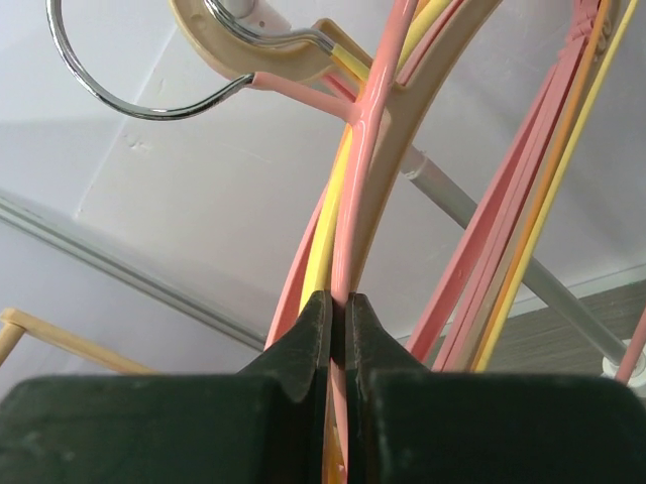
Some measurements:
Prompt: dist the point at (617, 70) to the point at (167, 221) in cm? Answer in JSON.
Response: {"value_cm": 64.5}

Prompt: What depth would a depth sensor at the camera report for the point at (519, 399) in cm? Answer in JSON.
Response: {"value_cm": 3.2}

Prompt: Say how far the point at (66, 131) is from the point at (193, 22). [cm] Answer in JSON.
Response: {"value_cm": 51.1}

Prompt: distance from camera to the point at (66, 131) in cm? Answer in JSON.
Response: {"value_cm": 62.5}

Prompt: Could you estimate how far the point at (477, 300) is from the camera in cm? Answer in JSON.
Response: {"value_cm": 23.2}

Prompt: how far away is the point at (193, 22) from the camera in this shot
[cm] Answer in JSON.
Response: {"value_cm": 21.1}

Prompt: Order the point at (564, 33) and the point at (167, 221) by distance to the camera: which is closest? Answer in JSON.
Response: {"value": "point at (564, 33)"}

